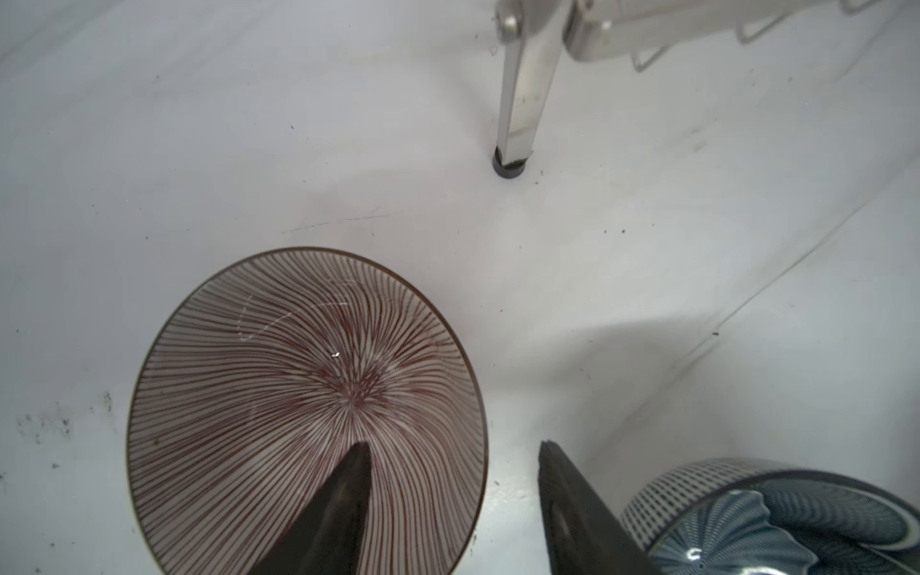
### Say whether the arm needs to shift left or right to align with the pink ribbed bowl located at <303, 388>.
left

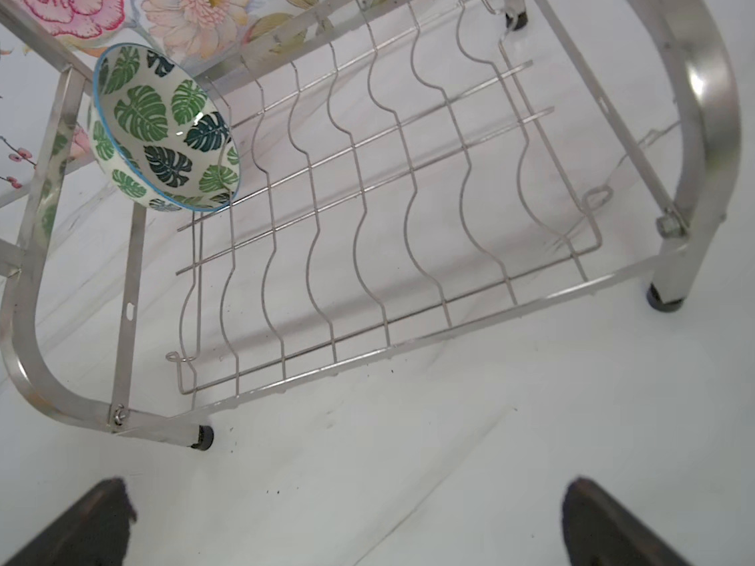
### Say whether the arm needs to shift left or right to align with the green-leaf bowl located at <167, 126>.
left

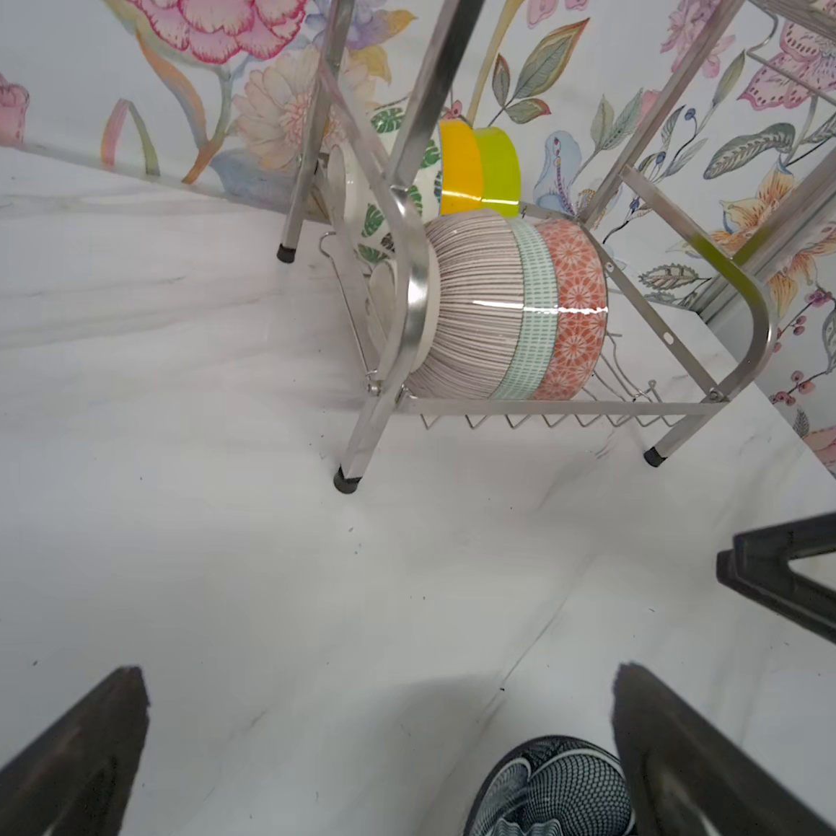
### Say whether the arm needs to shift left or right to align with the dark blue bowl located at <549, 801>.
right

